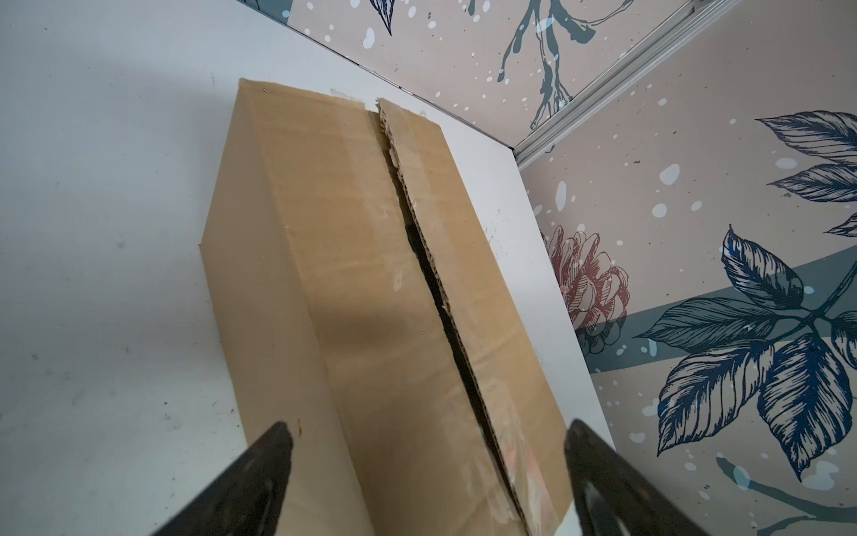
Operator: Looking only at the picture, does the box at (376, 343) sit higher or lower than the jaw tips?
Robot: higher
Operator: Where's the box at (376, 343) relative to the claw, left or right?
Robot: left
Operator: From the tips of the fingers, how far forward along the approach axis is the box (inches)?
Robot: 1.4
